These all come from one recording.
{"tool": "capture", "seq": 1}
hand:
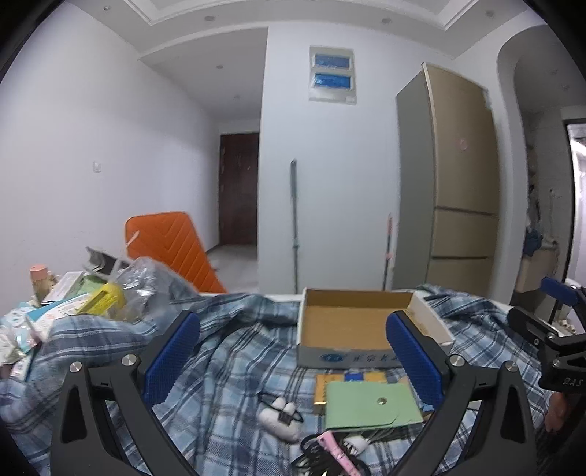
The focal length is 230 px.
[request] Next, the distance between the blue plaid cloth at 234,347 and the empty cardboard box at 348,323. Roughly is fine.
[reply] About 206 mm.
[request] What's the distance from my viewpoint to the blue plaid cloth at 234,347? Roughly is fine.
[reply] About 306 mm.
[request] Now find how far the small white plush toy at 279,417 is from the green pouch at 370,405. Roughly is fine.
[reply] About 89 mm.
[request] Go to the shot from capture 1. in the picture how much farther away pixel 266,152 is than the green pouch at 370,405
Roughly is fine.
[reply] About 1193 mm.
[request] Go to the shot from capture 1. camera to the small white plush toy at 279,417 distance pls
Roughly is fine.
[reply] About 163 mm.
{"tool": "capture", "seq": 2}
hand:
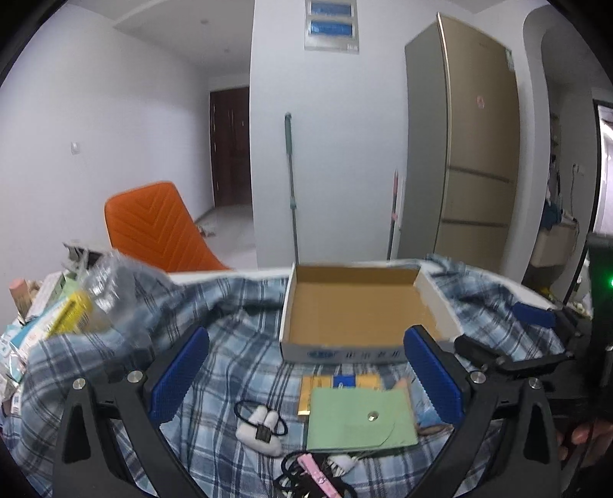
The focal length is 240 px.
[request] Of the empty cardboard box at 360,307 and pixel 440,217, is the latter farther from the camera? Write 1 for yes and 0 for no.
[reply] 1
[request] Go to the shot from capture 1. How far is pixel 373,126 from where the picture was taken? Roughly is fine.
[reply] About 1300 mm.
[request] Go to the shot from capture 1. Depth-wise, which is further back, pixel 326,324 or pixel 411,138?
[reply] Pixel 411,138.
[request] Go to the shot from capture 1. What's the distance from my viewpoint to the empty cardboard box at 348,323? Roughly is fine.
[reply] About 387 mm.
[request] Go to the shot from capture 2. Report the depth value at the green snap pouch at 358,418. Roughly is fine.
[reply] About 172 mm.
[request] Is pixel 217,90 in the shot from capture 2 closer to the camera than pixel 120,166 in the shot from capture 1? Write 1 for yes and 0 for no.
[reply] 0
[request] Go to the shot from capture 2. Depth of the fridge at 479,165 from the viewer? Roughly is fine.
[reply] About 813 mm.
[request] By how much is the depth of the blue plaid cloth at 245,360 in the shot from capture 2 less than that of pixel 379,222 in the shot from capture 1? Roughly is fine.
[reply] 1163 mm.
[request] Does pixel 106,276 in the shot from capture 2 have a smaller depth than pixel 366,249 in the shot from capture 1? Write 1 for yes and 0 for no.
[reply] 1
